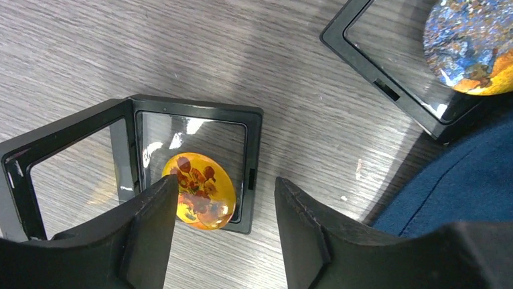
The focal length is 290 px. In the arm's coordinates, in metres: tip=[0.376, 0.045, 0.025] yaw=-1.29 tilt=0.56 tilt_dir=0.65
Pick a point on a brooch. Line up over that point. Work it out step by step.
Brooch: at (199, 190)
Going straight down, the gripper lands at: (224, 183)
Gap right in the picture ≈ -0.011 m
Gap up in the picture ≈ -0.002 m
Picture right, in the arm's axes = (cos(yaw), sin(yaw)) = (cos(-1.29), sin(-1.29)) = (0.277, -0.961)
Picture up, in the arm's axes = (-sin(yaw), cos(yaw)) = (0.961, 0.277)
Move = gap right * picture right + gap up * picture up = -0.011 * (0.277, -0.961) + (-0.002) * (0.961, 0.277) = (-0.005, 0.010) m
New position = tip + move = (0.376, 0.045) + (-0.005, 0.010) = (0.371, 0.055) m
Distance to move = sqrt((-0.005)^2 + 0.010^2) = 0.011 m
Lined up before the move (within 0.02 m)? 0.011 < 0.02, so yes
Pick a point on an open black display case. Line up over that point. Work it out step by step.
Open black display case: at (254, 147)
Going straight down, the gripper lands at: (224, 183)
Gap right in the picture ≈ 0.015 m
Gap up in the picture ≈ 0.019 m
Picture right, in the arm's axes = (cos(yaw), sin(yaw)) = (cos(-1.29), sin(-1.29)) = (0.277, -0.961)
Picture up, in the arm's axes = (-sin(yaw), cos(yaw)) = (0.961, 0.277)
Move = gap right * picture right + gap up * picture up = 0.015 * (0.277, -0.961) + 0.019 * (0.961, 0.277) = (0.022, -0.009) m
New position = tip + move = (0.376, 0.045) + (0.022, -0.009) = (0.398, 0.036) m
Distance to move = sqrt(0.022^2 + (-0.009)^2) = 0.024 m
Lined up before the move (within 0.02 m)? 0.024 >= 0.02, so no
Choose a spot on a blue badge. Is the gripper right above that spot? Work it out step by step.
Blue badge: at (472, 33)
Going straight down, the gripper lands at: (224, 183)
Gap right in the picture ≈ 0.088 m
Gap up in the picture ≈ 0.071 m
Picture right, in the arm's axes = (cos(yaw), sin(yaw)) = (cos(-1.29), sin(-1.29)) = (0.277, -0.961)
Picture up, in the arm's axes = (-sin(yaw), cos(yaw)) = (0.961, 0.277)
Move = gap right * picture right + gap up * picture up = 0.088 * (0.277, -0.961) + 0.071 * (0.961, 0.277) = (0.093, -0.065) m
New position = tip + move = (0.376, 0.045) + (0.093, -0.065) = (0.469, -0.020) m
Distance to move = sqrt(0.093^2 + (-0.065)^2) = 0.113 m
Lined up (within 0.02 m)? 0.113 >= 0.02, so no
